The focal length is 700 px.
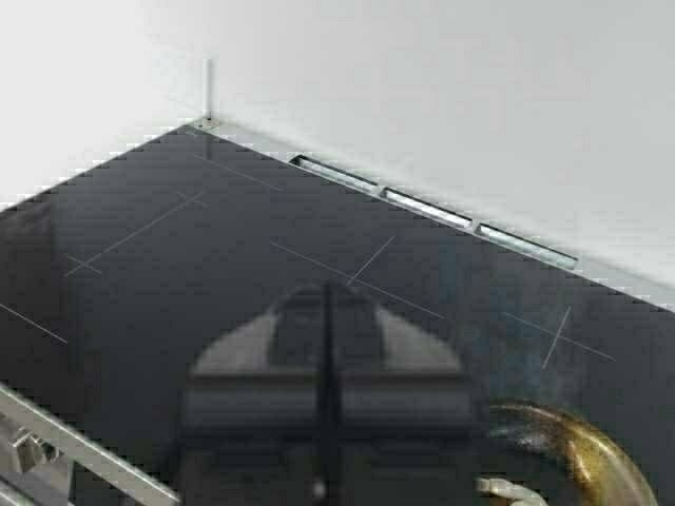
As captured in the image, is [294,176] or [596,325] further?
[294,176]

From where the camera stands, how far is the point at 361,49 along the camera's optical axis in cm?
92.9

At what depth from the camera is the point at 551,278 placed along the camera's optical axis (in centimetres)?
87.9

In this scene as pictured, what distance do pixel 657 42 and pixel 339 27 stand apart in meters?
0.39

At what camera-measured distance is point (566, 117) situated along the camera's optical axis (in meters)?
0.86

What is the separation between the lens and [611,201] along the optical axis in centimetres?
88.8

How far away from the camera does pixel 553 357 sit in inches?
29.52

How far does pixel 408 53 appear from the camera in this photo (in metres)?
0.90

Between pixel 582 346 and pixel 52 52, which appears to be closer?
pixel 582 346

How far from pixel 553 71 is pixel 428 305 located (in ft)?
1.05

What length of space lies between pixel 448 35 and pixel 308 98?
227 mm

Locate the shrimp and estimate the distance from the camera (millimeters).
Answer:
[506, 488], 592 millimeters

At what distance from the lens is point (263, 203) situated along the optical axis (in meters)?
0.91

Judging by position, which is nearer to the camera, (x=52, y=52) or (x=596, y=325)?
(x=596, y=325)

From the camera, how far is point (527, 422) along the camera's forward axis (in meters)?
0.63

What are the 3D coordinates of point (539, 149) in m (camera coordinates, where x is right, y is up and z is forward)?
(0.256, 0.159, 0.894)

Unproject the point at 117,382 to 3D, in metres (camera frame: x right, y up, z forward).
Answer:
(-0.196, -0.096, 0.626)

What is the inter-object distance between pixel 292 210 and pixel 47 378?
0.39m
